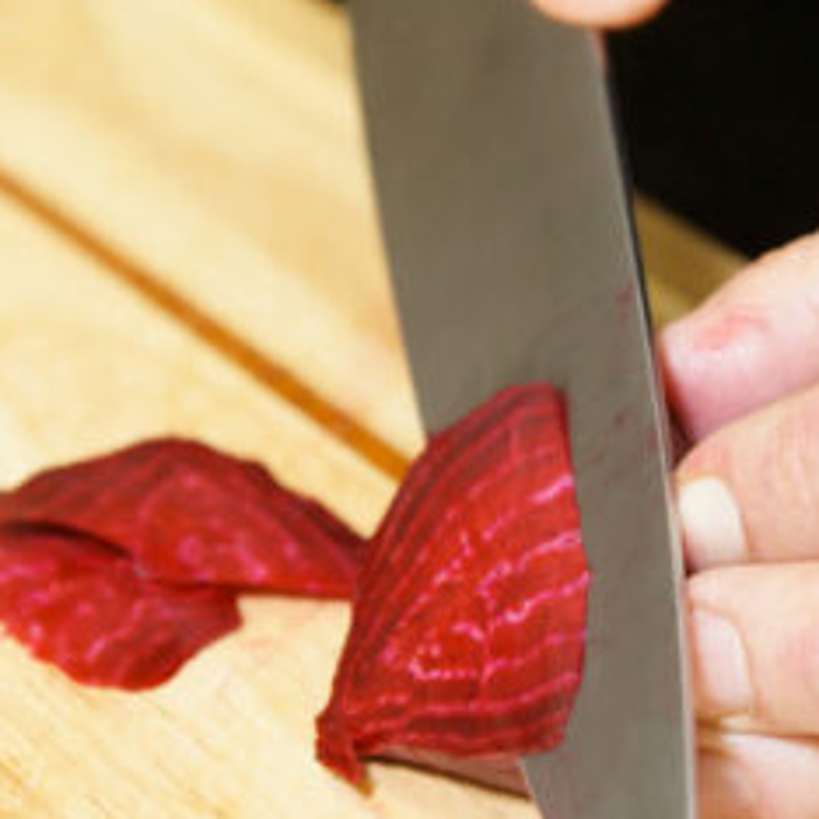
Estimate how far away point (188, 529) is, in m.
0.785
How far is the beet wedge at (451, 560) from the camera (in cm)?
74.0
